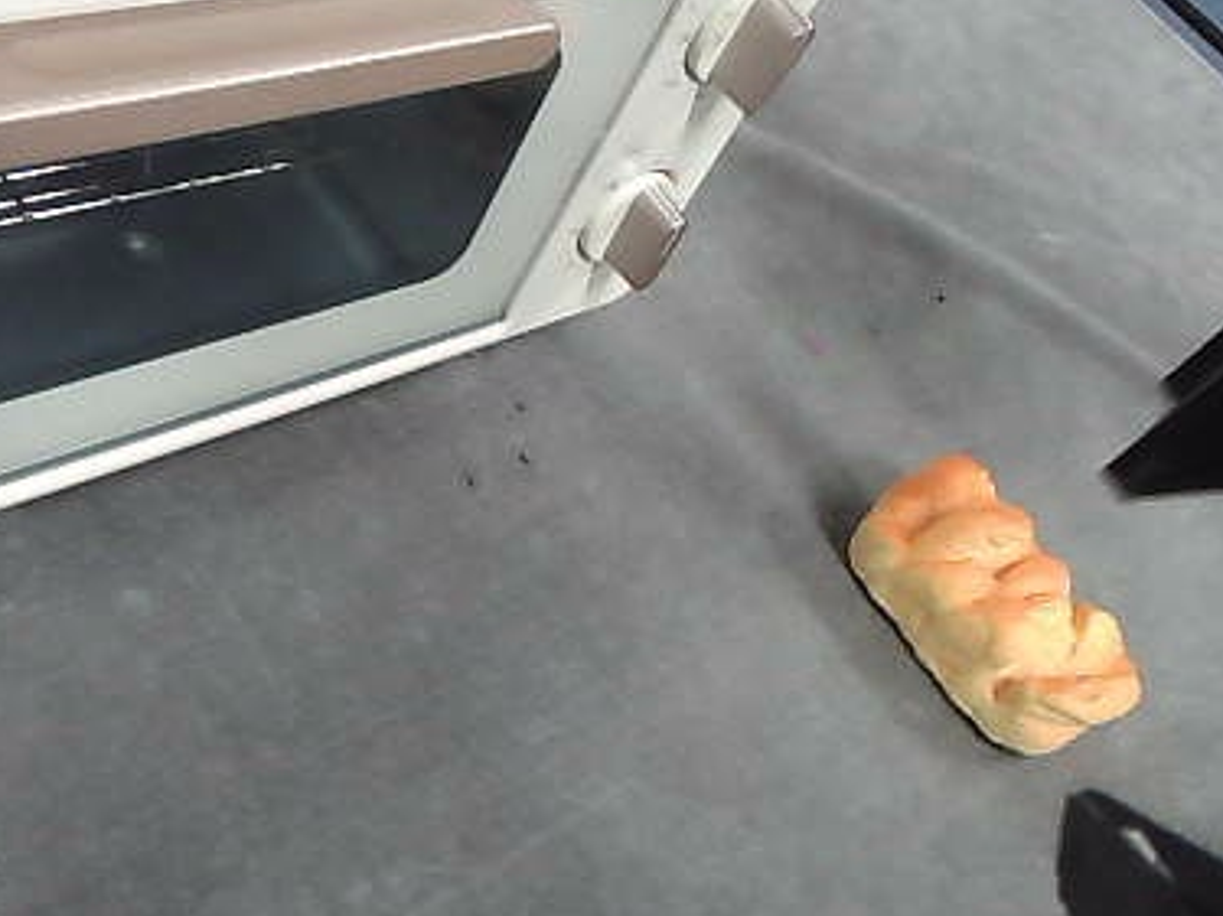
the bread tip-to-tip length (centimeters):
10.3
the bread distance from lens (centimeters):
48.7
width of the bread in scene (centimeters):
5.9
